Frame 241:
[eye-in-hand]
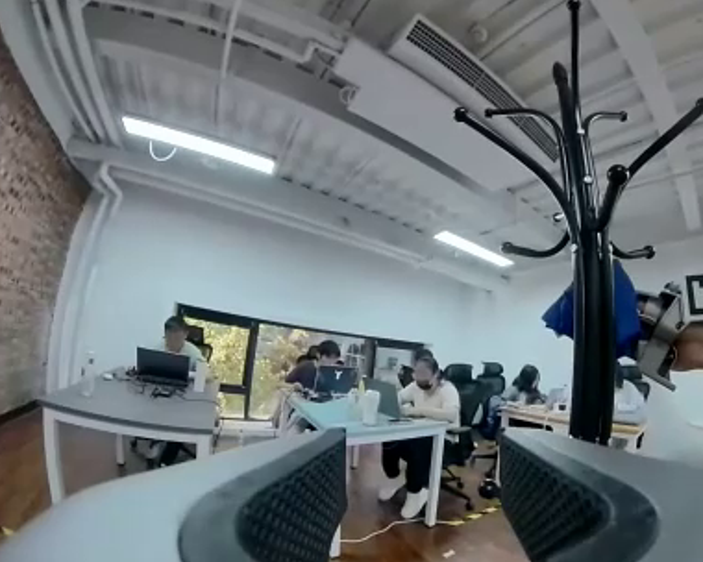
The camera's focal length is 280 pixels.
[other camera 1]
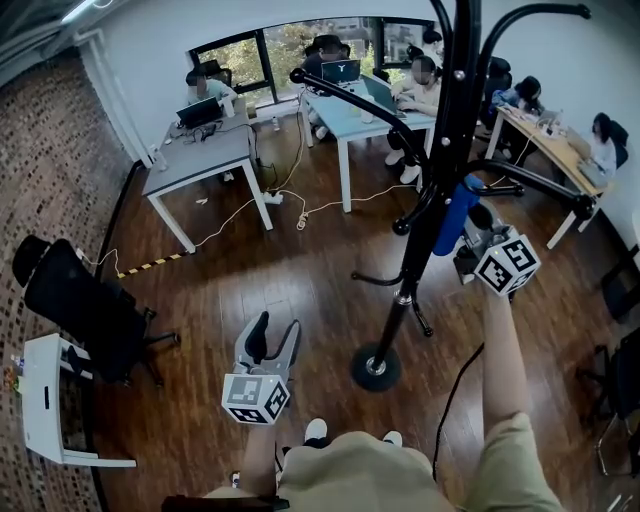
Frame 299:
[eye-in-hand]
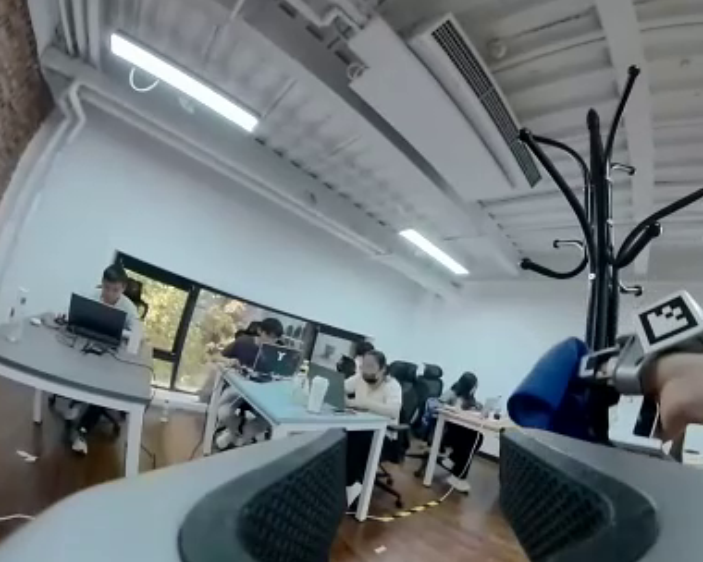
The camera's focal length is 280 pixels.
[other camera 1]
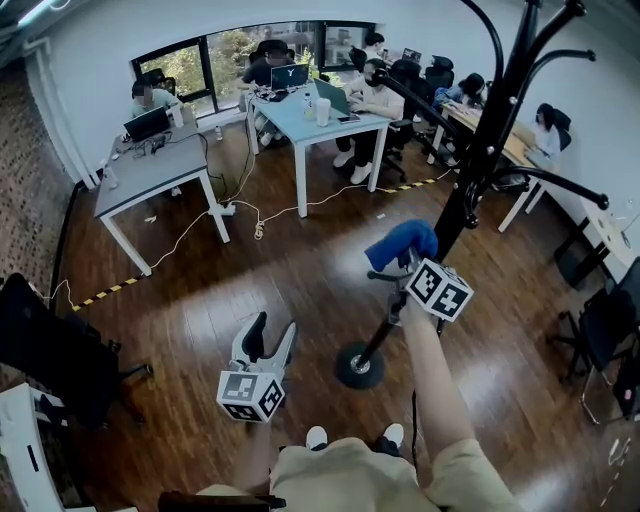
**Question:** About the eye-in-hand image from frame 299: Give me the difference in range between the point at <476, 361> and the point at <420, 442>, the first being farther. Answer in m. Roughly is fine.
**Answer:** 0.7

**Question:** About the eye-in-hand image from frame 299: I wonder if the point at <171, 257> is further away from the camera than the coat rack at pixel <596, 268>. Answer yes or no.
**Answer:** yes

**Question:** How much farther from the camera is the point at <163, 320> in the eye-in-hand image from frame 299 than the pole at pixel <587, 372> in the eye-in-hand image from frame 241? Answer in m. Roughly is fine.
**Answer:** 2.7

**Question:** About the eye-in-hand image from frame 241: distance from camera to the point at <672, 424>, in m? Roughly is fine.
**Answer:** 1.4

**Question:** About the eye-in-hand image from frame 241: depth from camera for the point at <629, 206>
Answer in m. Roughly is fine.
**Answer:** 2.0

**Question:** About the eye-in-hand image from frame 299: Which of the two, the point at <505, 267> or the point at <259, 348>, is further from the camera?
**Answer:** point at <505, 267>

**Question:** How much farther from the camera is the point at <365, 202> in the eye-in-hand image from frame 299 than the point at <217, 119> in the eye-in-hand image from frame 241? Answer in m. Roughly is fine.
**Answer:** 1.3

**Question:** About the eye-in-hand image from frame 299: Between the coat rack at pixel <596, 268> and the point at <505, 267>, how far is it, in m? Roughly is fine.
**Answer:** 3.5

